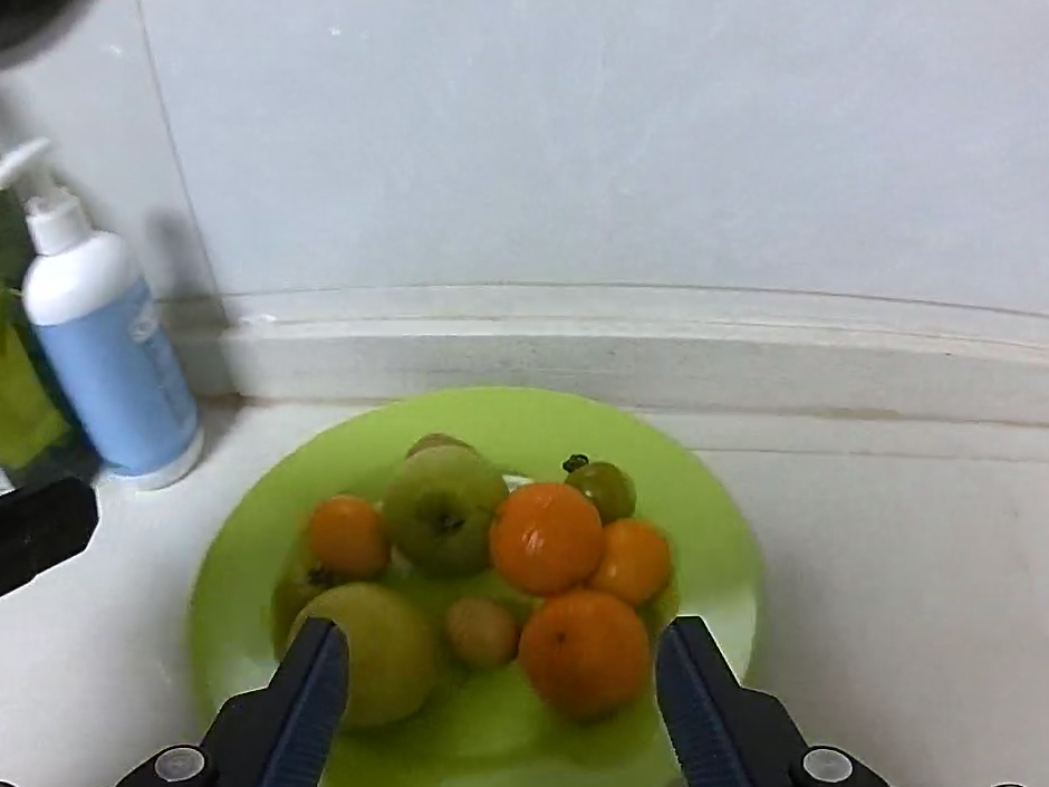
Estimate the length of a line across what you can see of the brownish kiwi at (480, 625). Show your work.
True size ~ 2.6 cm
Edge pixels: (480, 597), (480, 670)
Apparent size = 670 - 597 = 73 px
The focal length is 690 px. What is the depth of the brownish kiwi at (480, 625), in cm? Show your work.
Depth = focal length * true size / apparent size = 690 * 2.6 / 73 = 24.6 cm
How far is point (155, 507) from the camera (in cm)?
32.9
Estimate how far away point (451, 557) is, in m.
0.258
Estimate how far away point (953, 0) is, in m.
0.197
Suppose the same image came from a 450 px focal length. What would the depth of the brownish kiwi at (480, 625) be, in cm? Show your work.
Depth = focal length * true size / apparent size = 450 * 2.6 / 73 = 16.0 cm
